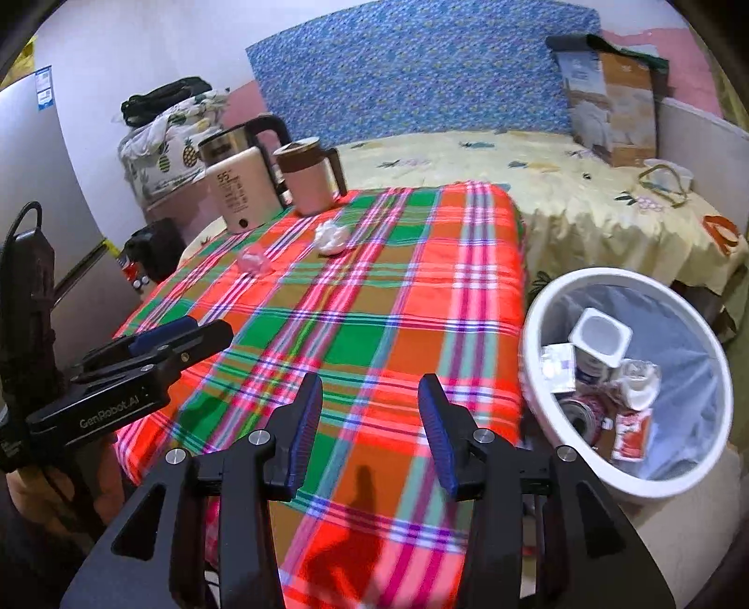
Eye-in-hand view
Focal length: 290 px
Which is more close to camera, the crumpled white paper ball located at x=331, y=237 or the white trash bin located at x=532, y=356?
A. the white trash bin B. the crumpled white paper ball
A
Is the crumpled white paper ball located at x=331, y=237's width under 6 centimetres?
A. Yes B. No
A
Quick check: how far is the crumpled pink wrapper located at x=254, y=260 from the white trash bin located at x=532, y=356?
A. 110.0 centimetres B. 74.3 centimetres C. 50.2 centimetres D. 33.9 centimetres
D
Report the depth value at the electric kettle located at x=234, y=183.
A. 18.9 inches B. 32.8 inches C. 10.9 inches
A
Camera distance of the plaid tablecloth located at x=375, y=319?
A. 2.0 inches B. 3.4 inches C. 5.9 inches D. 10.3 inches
D
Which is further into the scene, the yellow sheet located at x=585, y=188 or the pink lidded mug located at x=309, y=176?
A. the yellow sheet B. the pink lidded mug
A
